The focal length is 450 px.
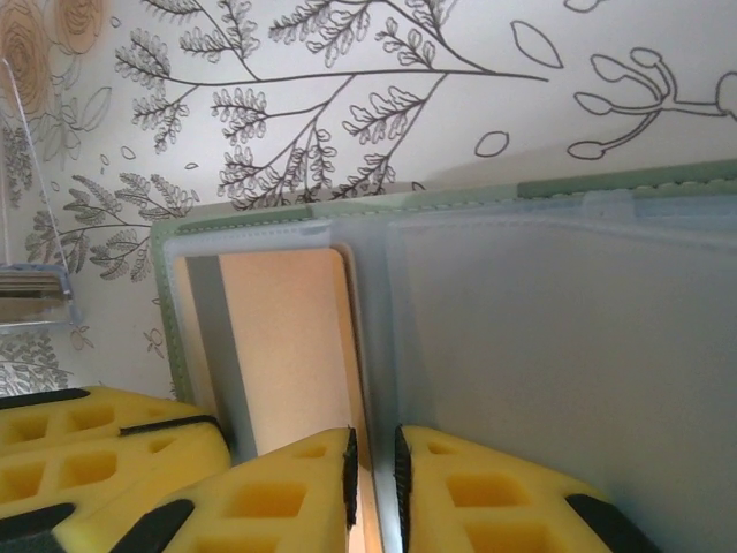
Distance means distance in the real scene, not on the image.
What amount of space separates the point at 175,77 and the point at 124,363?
0.320ft

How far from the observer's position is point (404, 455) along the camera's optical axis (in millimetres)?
82

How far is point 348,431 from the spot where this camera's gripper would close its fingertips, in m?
0.01

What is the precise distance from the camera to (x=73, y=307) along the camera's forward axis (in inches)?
6.56

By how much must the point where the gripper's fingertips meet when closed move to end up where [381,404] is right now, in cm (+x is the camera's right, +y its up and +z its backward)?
(0.1, 0.8, -0.4)

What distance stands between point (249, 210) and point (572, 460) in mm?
90

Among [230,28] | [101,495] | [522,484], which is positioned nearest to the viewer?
[522,484]

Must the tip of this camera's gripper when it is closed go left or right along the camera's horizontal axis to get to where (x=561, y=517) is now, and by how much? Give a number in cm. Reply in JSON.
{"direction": "right", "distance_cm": 2.3}

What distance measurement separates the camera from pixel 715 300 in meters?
0.06

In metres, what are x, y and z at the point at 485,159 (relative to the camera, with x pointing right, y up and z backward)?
(0.021, 0.021, -0.082)

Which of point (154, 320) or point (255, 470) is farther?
point (154, 320)

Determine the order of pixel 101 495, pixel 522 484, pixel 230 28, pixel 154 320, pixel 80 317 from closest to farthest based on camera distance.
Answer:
pixel 522 484 → pixel 101 495 → pixel 230 28 → pixel 154 320 → pixel 80 317

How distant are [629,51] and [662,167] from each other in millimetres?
19

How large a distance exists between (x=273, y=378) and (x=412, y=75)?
73 millimetres

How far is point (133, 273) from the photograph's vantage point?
0.14 meters

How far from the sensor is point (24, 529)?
0.257 ft

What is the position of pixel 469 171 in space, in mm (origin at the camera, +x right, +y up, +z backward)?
(18, 20, -84)

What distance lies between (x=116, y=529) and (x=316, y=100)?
3.77 inches

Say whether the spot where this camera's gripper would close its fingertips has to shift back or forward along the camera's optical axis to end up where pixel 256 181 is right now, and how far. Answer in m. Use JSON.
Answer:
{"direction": "forward", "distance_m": 0.018}

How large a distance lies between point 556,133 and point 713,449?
5.3 cm

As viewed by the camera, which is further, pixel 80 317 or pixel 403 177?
pixel 80 317

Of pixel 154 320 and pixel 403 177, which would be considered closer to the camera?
pixel 403 177

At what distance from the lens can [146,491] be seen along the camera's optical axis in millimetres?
93

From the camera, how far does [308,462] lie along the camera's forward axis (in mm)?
74

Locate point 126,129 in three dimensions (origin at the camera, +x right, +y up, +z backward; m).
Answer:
(-0.074, 0.044, -0.135)

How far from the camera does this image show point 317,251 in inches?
3.66

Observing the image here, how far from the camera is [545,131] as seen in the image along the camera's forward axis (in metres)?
0.08
